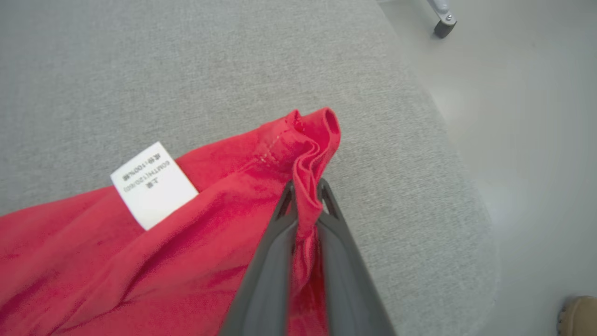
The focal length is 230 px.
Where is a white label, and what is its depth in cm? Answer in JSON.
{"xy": [154, 184], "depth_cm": 15.2}
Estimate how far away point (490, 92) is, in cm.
57.6
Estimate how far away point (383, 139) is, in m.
0.178
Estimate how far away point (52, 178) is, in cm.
15.3
